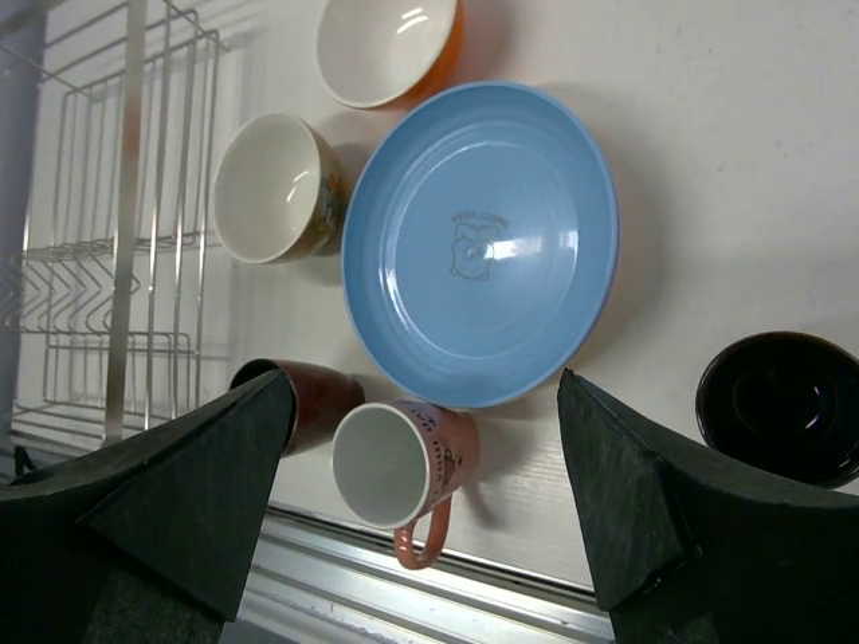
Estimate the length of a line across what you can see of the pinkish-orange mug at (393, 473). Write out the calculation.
Physical size ≈ 7.4 cm
Endpoints: (333, 449), (451, 497)
Size in pixels = √((451 - 333)² + (497 - 449)²) = 127 px
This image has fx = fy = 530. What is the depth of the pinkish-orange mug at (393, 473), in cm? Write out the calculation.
Depth = focal length × physical size / size in pixels = 530 × 7.4 / 127 = 30.9 cm
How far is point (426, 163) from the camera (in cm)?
36.2
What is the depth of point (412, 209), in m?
0.371
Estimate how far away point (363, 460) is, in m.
0.314
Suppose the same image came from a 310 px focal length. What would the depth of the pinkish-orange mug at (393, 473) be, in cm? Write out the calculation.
Depth = focal length × physical size / size in pixels = 310 × 7.4 / 127 = 18.1 cm
